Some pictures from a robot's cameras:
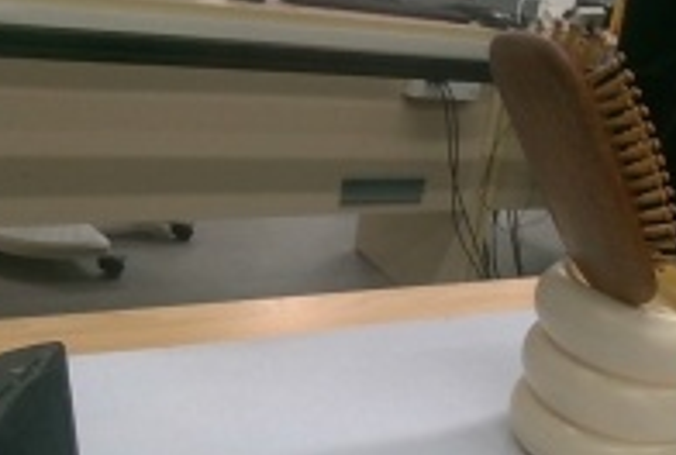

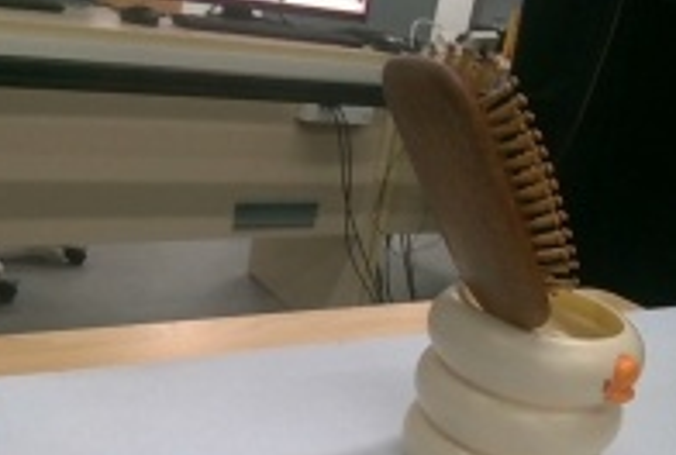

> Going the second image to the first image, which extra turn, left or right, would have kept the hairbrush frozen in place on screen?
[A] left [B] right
[B] right
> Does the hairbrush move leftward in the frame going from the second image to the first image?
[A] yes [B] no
[B] no
